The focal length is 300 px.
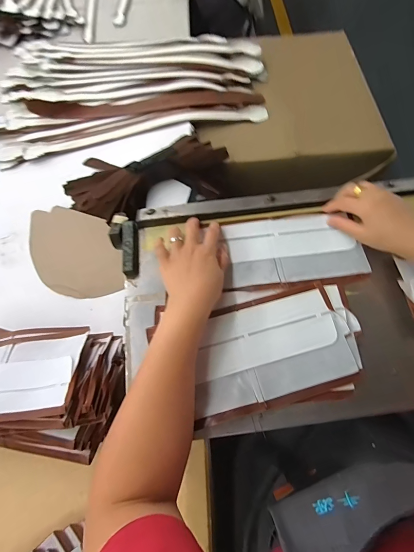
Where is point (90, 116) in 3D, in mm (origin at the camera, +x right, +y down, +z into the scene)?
(-290, -395, 737)

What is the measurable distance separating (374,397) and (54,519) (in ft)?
1.599

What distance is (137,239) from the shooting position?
426mm

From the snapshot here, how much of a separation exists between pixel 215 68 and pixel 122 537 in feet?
3.054

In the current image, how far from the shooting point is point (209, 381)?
34.2 centimetres

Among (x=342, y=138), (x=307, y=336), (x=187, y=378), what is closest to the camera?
(x=187, y=378)

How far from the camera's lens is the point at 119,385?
1.226ft

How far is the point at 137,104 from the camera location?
750mm

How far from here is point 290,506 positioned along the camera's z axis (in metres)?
0.248

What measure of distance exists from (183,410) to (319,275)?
24.3 centimetres

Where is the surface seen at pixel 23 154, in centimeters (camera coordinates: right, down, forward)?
(-42.0, -27.8, 67.9)

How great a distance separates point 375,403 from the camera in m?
0.330

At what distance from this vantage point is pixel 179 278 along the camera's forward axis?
1.131ft

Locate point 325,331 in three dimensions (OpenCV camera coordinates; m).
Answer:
(0.144, 0.067, 0.361)

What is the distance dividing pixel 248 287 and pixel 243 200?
0.146 meters

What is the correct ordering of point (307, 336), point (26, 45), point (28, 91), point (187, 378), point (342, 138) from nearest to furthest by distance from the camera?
point (187, 378), point (307, 336), point (342, 138), point (28, 91), point (26, 45)

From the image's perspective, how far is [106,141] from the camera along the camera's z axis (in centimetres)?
70.9

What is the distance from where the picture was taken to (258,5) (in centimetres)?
108.7

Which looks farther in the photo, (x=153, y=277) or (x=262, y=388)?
(x=153, y=277)

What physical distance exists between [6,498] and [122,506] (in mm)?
339

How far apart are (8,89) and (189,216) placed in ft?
2.433

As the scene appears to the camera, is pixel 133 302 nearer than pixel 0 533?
Yes

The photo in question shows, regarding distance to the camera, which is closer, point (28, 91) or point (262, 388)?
point (262, 388)
